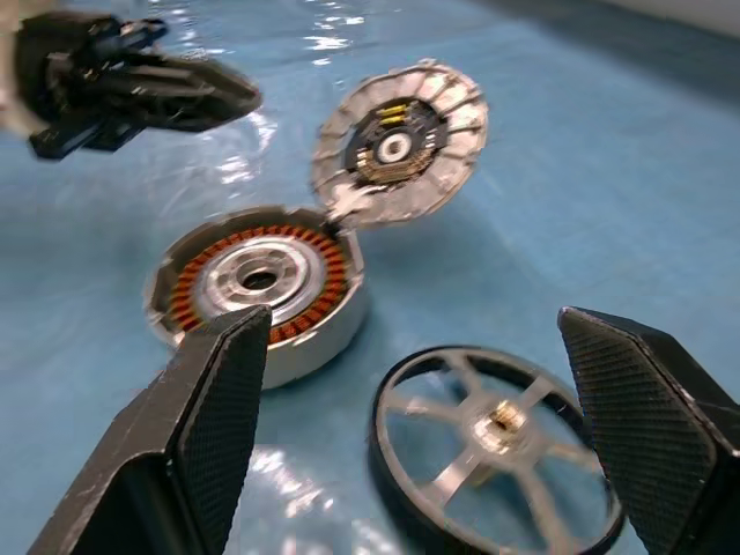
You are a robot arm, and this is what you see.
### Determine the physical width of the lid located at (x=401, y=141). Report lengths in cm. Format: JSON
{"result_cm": 9.2}

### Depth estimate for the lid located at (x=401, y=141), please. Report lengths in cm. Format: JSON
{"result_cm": 22.8}

